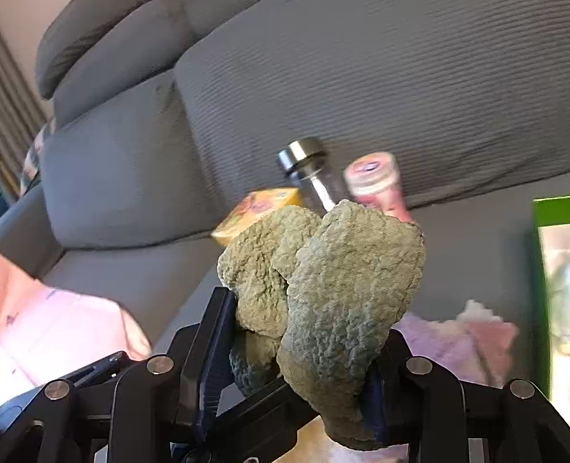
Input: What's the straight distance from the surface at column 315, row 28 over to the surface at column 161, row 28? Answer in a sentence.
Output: Measured point to point, the surface at column 315, row 28 and the surface at column 161, row 28 are 16.5 inches apart.
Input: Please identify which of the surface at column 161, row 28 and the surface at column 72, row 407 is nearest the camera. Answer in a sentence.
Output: For the surface at column 161, row 28 versus the surface at column 72, row 407, closer to the camera is the surface at column 72, row 407.
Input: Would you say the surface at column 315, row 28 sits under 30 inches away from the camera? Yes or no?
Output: Yes.
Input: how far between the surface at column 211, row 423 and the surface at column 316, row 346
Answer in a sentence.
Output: A straight line from the surface at column 211, row 423 to the surface at column 316, row 346 would be 1.3 inches long.
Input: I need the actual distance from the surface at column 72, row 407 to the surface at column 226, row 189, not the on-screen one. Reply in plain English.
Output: Straight-line distance, the surface at column 72, row 407 to the surface at column 226, row 189: 22.5 inches.
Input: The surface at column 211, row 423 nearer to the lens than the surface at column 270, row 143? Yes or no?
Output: Yes.
